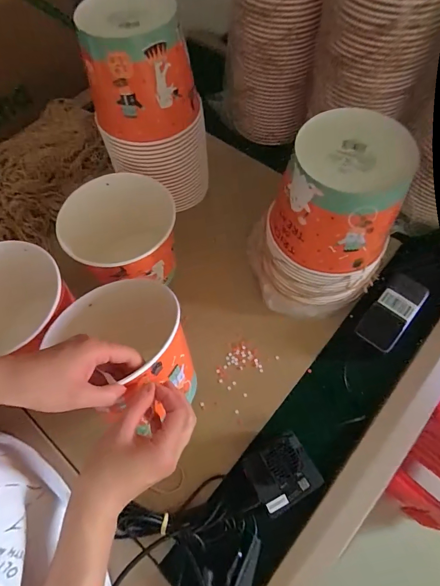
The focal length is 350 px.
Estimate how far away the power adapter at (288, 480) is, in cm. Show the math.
Opposite edges: (261, 449), (297, 503)
Physical size ~ 8.1 cm
Apparent size = sqrt((297 - 261)**2 + (503 - 449)**2) = 65 px
Distance from the camera = focal length * physical size / apparent size = 350 * 8.1 / 65 = 43.6 cm
